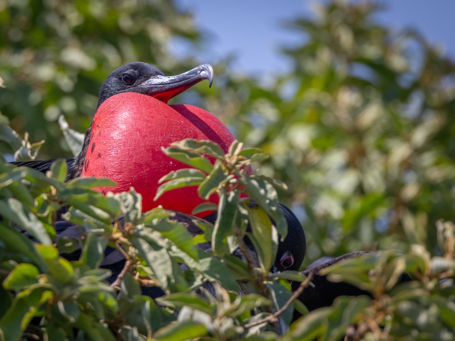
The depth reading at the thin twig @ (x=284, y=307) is 1.30 m.
